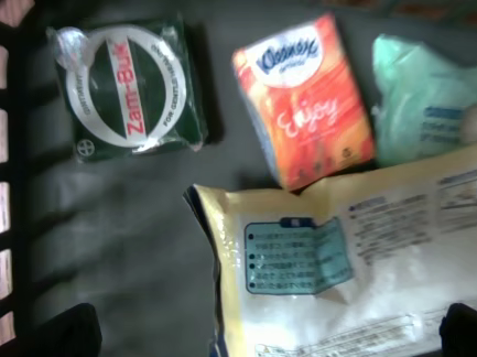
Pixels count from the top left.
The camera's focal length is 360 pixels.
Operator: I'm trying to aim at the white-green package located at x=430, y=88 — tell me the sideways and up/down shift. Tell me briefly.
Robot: The offset is 81 millimetres to the right and 44 millimetres up.
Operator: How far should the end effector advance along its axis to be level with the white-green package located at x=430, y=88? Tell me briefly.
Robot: Approximately 112 millimetres.
